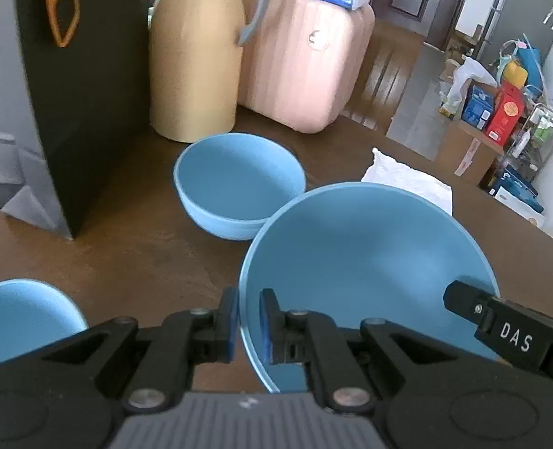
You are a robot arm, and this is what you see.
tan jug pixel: (196, 53)
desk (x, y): (140, 245)
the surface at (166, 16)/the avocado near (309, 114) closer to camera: avocado not found
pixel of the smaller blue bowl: (9, 325)
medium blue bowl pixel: (238, 184)
